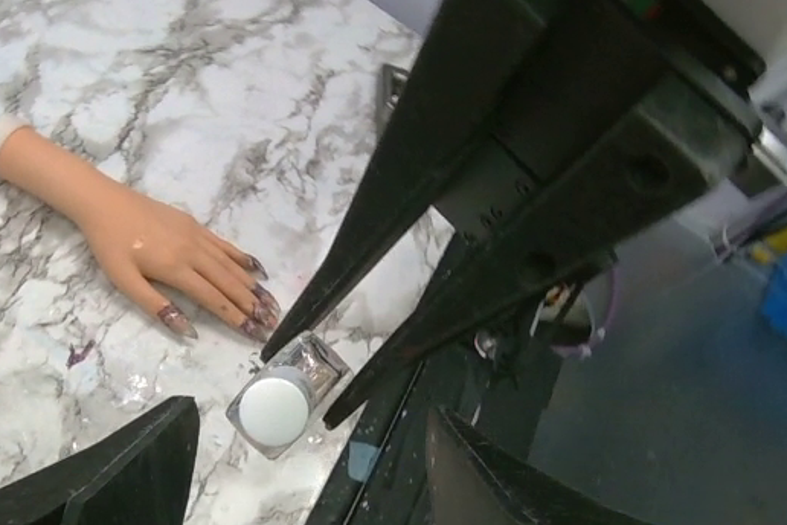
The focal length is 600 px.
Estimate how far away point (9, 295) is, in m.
0.440
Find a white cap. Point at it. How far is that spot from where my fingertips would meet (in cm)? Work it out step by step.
Where the fingertips would meet: at (306, 421), depth ≈ 14.9 cm
White cap: at (275, 411), depth ≈ 13.2 cm
Forward = object depth - fingertip depth = 13.2 - 14.9 = -1.7 cm
Right of the fingertips ≈ -0.6 cm
Down from the fingertips ≈ -0.4 cm
Straight-line distance = √(forward² + right² + down²) = √((-1.7)² + (-0.6)² + (-0.4)²) = 1.8 cm
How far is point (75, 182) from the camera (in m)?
0.452
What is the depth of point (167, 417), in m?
0.127
